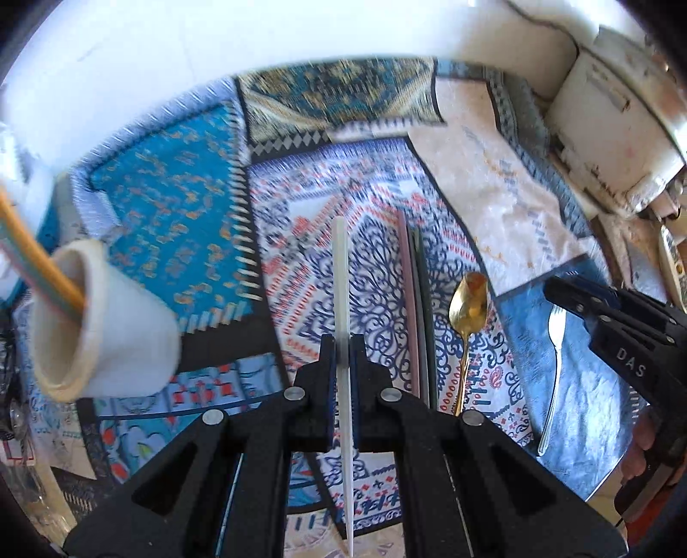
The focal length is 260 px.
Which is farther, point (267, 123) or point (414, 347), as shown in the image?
point (267, 123)

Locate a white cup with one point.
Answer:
(107, 326)

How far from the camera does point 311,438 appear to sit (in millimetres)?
66

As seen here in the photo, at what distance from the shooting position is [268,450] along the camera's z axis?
5.5 centimetres

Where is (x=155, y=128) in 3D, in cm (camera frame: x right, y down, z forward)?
(-21.3, -16.8, 20.6)

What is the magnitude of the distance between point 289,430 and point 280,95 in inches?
12.11

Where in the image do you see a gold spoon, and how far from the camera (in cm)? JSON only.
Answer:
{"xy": [468, 301], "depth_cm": 17.6}

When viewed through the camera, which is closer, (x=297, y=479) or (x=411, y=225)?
(x=297, y=479)

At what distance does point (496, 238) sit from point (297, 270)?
0.18 m

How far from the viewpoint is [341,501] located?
0.430 feet

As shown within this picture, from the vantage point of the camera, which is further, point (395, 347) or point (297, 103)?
point (297, 103)

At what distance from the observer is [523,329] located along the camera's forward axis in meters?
0.18

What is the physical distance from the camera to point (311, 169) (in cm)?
22.7

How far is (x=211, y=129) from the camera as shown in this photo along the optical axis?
0.24 meters

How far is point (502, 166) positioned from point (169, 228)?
1.185ft

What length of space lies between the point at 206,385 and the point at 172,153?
0.840 ft

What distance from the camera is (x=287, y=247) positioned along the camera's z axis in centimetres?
19.7

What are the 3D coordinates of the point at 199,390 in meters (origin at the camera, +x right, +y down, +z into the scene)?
(-0.102, 0.080, 0.153)

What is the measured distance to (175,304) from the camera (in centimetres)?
17.5
